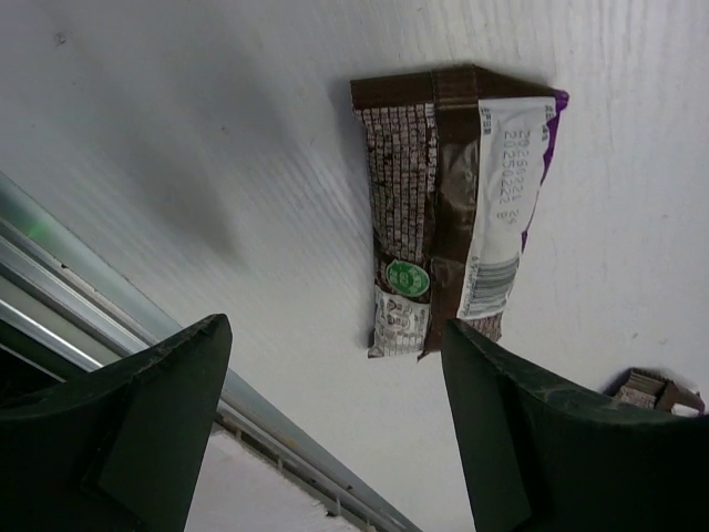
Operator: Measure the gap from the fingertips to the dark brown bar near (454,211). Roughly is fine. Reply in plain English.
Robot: The gap is 2 inches.
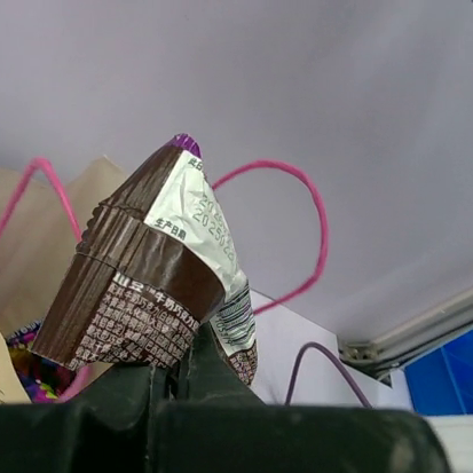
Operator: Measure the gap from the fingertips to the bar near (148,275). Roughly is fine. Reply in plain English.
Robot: The gap is 2 inches.
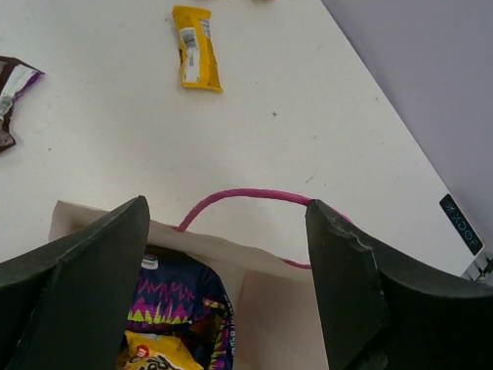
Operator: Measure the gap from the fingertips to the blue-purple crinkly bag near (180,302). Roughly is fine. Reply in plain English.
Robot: The gap is 7 inches.
